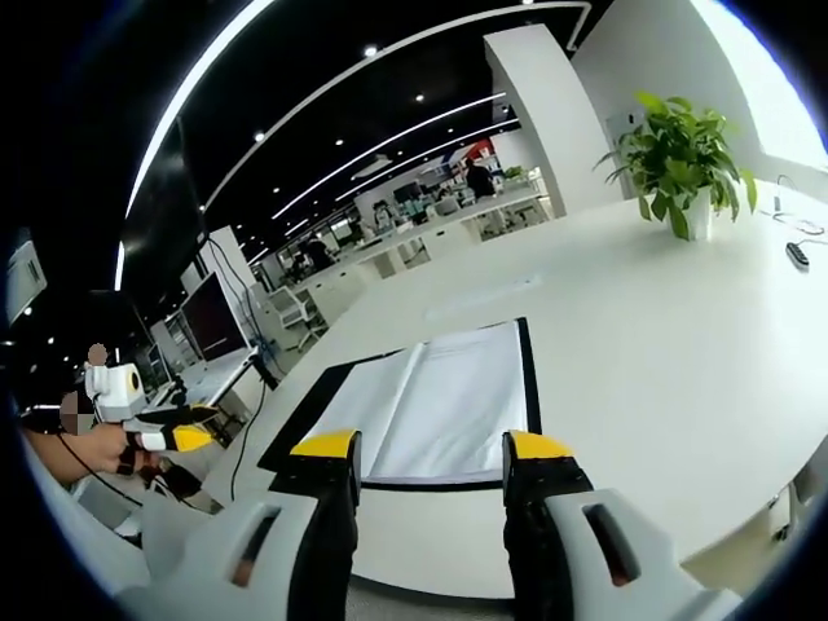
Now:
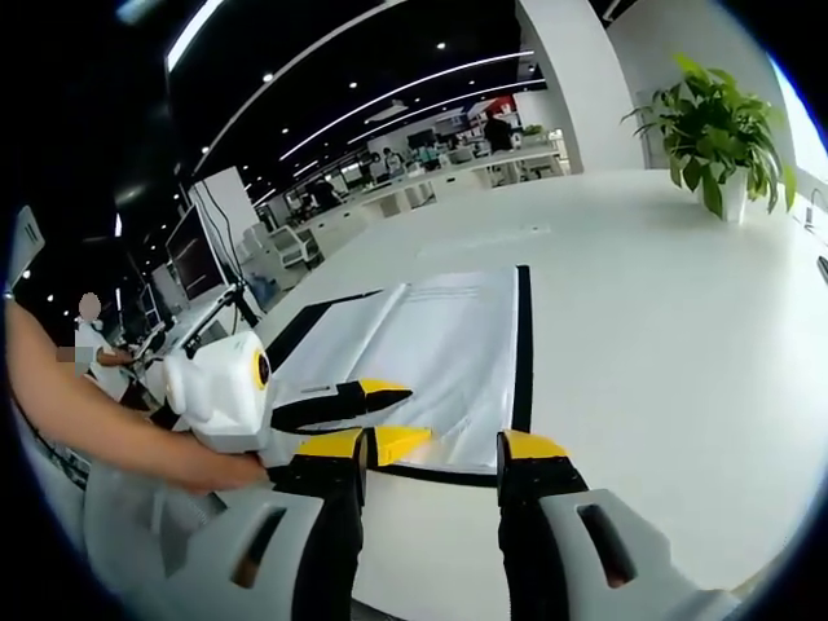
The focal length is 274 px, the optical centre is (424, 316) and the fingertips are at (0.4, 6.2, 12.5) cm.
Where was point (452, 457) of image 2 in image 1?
[472, 470]
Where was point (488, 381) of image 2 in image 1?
[503, 415]
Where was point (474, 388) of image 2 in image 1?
[493, 421]
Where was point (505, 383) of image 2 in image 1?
[517, 414]
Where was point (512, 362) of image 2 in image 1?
[522, 399]
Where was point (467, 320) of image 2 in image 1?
[481, 369]
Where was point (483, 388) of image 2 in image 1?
[500, 419]
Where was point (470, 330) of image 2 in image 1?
[485, 378]
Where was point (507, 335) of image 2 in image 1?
[515, 378]
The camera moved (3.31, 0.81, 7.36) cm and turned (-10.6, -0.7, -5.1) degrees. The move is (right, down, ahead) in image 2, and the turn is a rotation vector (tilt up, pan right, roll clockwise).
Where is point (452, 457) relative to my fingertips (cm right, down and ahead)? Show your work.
Match in image 1: (472, 470)
Lens distortion: too large to triangulate
Estimated depth ≈ 18.1 cm
Right of the camera ≈ 2.0 cm
Down from the camera ≈ 10.3 cm
Offset = (right, down, depth) - fingertips = (2.0, 10.3, 18.1) - (0.4, 6.2, 12.5) = (1.6, 4.1, 5.6) cm
Between the fingers? no
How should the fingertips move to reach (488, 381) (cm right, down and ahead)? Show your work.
Match in image 1: (503, 415)
Lens distortion: too large to triangulate
Estimated depth ≈ 22.7 cm
Right of the camera ≈ 5.4 cm
Down from the camera ≈ 5.6 cm
Offset = (right, down, depth) - fingertips = (5.4, 5.6, 22.7) - (0.4, 6.2, 12.5) = (5.0, -0.6, 10.2) cm
Between the fingers? no
